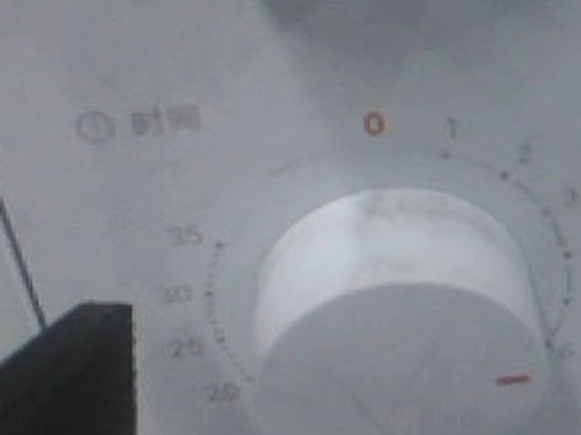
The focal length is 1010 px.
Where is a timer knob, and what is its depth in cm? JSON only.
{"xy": [399, 346], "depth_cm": 12.0}
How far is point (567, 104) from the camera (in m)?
0.123
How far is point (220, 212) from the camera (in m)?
0.128
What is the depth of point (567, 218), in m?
0.133
